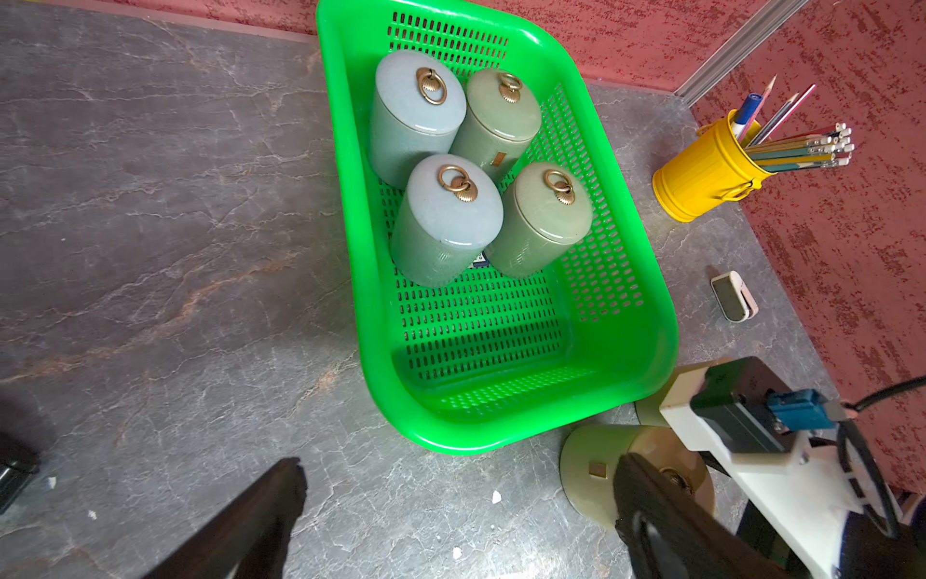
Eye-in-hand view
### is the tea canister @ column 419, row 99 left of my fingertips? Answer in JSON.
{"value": true}

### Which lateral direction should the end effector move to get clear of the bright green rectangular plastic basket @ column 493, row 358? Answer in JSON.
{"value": "left"}

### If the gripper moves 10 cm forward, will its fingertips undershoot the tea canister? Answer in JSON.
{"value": true}

